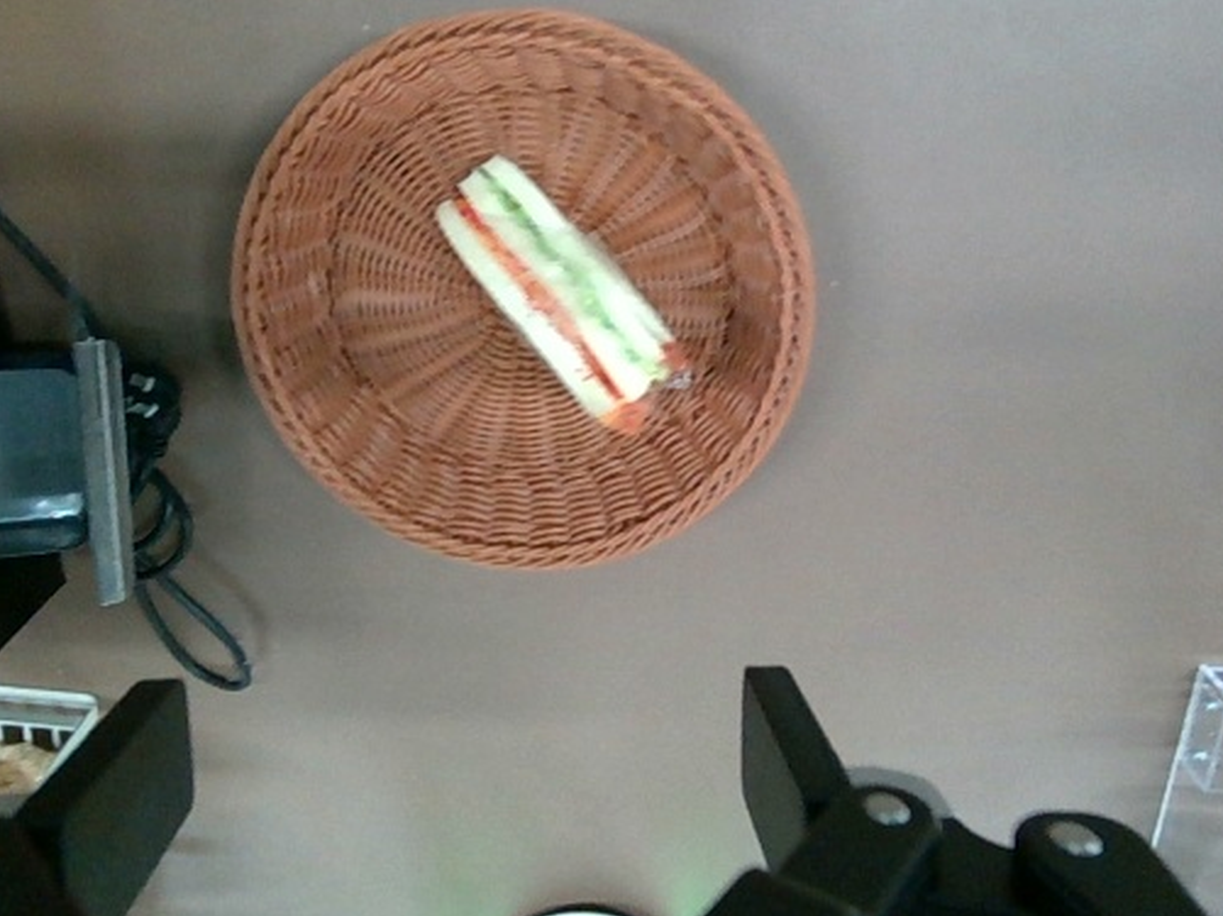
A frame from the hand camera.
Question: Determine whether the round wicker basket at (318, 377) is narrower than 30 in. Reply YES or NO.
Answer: YES

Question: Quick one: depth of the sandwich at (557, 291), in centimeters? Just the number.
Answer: 43.8

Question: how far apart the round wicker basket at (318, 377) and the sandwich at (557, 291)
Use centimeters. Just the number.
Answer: 16.4

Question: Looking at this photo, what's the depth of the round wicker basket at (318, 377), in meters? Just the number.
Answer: 0.520

